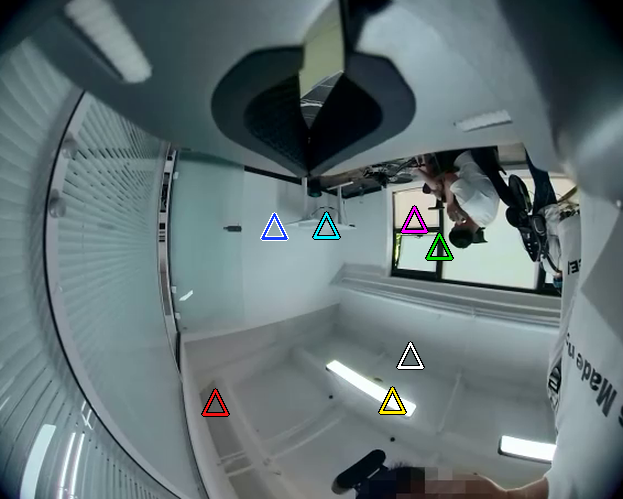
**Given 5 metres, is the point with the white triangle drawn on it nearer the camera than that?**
Yep

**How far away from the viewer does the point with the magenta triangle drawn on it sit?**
About 2.79 metres

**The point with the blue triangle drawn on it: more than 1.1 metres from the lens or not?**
Yep

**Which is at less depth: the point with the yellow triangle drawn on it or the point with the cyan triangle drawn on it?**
The point with the yellow triangle drawn on it

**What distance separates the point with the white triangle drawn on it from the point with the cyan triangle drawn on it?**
About 2.57 metres

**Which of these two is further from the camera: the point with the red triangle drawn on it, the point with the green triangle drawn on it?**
The point with the green triangle drawn on it

